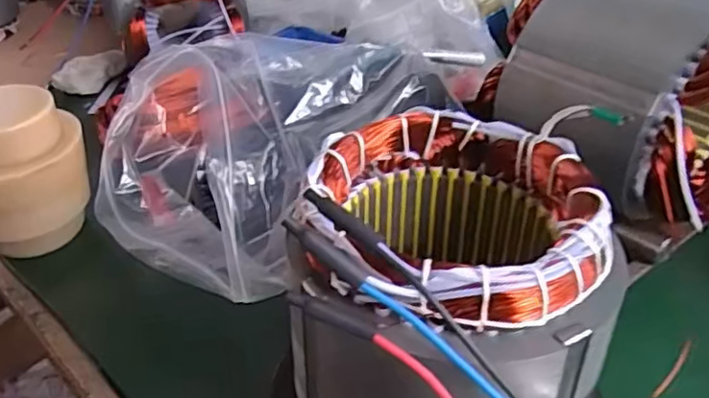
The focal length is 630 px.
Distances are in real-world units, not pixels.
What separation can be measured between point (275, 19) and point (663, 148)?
52.5 cm

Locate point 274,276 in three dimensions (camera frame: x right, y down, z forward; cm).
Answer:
(-5.8, 5.5, 44.7)

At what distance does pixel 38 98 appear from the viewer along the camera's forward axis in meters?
0.482

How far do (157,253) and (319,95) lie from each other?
0.195 metres

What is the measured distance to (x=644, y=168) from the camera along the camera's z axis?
17.27 inches

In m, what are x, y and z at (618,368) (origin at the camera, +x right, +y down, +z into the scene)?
(0.157, 0.102, 0.422)

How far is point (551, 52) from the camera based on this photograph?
0.450 m

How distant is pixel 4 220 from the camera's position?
0.469 metres

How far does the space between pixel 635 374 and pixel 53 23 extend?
3.038ft

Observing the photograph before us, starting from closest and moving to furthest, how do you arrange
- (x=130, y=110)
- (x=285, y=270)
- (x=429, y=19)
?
(x=285, y=270) → (x=130, y=110) → (x=429, y=19)

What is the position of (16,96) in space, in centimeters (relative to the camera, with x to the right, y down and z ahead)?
(-28.1, -8.5, 48.4)

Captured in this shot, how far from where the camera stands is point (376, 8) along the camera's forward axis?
752 mm

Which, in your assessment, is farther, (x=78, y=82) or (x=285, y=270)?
(x=78, y=82)

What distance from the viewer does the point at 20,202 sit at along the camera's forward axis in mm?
462

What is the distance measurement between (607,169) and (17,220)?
439 millimetres

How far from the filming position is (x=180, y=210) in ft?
1.730

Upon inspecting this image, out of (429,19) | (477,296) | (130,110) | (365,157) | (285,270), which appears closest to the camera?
(477,296)

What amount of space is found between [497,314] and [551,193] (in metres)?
0.103

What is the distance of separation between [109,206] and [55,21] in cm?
59.9

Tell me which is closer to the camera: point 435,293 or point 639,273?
point 435,293

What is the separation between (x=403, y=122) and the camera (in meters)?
0.354

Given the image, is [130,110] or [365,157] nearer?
[365,157]

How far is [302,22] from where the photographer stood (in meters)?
0.816
